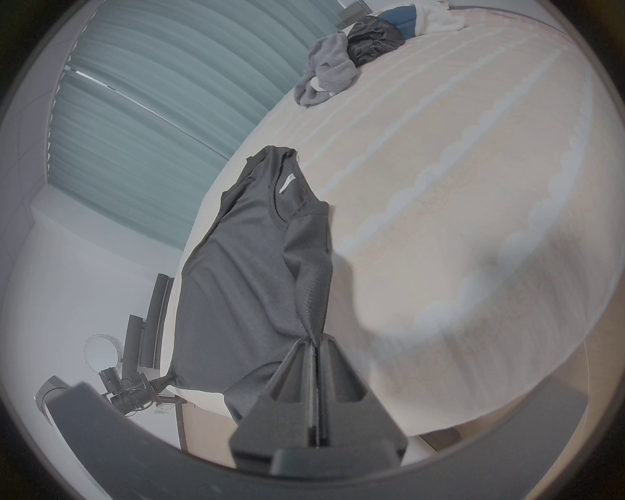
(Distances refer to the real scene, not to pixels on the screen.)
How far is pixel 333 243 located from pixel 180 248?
9.530 ft

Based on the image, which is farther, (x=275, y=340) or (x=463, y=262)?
(x=275, y=340)

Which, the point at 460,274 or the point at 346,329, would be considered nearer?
the point at 460,274

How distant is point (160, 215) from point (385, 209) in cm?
256.2

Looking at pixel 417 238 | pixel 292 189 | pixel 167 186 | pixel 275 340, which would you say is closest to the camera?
pixel 417 238

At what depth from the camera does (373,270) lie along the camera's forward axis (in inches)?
4.30

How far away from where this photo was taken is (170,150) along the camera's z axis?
46.22 inches

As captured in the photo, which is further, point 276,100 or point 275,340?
point 276,100

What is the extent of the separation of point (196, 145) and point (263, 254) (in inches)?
69.93

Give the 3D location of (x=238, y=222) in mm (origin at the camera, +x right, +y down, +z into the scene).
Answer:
(-137, -52, 299)

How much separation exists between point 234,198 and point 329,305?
35.4 centimetres

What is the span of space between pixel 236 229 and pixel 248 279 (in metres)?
0.146

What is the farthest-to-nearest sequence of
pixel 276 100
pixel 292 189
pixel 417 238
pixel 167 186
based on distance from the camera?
pixel 167 186 → pixel 276 100 → pixel 292 189 → pixel 417 238

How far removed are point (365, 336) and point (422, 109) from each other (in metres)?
0.221

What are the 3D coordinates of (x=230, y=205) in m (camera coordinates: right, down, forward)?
(-0.196, -0.107, 0.375)

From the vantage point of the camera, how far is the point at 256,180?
0.322m

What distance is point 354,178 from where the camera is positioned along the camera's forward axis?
0.508ft

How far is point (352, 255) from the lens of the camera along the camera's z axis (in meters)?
0.126

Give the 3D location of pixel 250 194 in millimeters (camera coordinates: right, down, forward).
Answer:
(-123, -111, 316)

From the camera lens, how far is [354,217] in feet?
0.453

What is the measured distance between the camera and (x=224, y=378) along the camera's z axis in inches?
6.07

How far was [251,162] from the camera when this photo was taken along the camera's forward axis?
381mm

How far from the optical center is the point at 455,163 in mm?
91
